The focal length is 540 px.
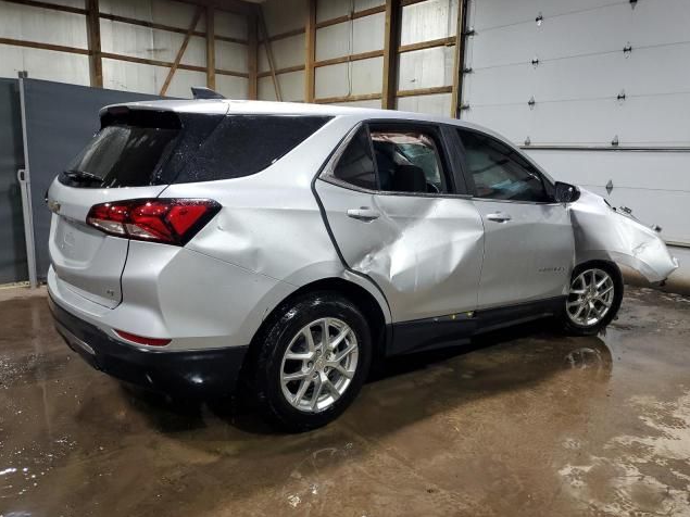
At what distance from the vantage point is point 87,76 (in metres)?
13.1

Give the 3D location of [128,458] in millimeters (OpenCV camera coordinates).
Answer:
(-1003, 929, 2513)

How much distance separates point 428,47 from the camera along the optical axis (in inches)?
407

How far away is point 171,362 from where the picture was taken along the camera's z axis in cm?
228

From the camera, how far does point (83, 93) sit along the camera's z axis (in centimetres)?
557

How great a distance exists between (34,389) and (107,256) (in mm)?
1470

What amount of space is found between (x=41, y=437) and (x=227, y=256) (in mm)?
1412

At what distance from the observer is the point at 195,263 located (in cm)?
224

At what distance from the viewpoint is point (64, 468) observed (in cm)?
243

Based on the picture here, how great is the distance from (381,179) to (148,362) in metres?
1.50

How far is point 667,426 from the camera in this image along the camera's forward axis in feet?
9.93

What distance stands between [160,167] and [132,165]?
0.59 ft

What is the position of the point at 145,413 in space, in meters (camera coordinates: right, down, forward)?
(-1.09, 0.84, 2.94)

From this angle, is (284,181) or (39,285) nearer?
(284,181)

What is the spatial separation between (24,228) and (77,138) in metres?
1.07

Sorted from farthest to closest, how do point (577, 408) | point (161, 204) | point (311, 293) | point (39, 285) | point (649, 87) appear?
1. point (649, 87)
2. point (39, 285)
3. point (577, 408)
4. point (311, 293)
5. point (161, 204)

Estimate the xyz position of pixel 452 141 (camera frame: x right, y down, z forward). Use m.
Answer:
(0.66, -0.72, 3.33)

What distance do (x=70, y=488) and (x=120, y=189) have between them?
4.20 ft

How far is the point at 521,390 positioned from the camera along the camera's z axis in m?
3.43

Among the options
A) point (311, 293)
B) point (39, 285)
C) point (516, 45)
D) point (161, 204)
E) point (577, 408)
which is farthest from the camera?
point (516, 45)

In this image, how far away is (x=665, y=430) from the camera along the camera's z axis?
2974 mm

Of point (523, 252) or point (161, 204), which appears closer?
point (161, 204)

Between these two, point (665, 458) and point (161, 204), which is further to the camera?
point (665, 458)
